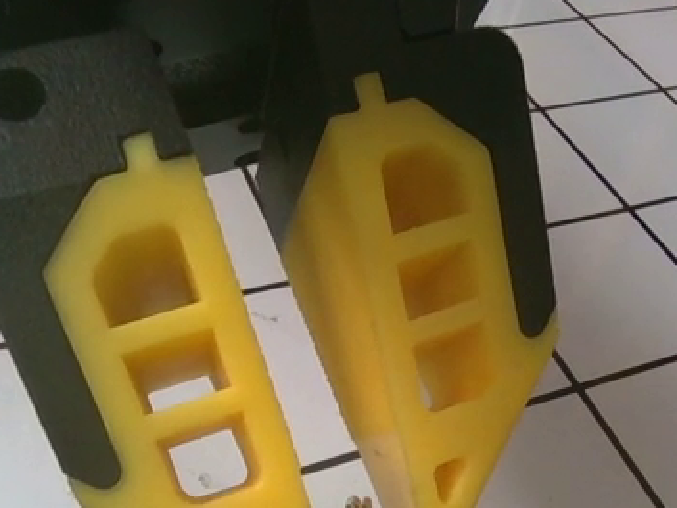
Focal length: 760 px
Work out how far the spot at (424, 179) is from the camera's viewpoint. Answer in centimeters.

Roughly 10.2 cm from the viewpoint.

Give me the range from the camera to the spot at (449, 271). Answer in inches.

Around 4.1 in.

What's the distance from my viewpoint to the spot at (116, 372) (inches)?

That's 3.4 in.

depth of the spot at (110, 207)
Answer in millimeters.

87 mm.

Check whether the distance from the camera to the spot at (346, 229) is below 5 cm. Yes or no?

No.

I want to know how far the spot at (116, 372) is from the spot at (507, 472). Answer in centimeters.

My estimate is 24.9 cm.

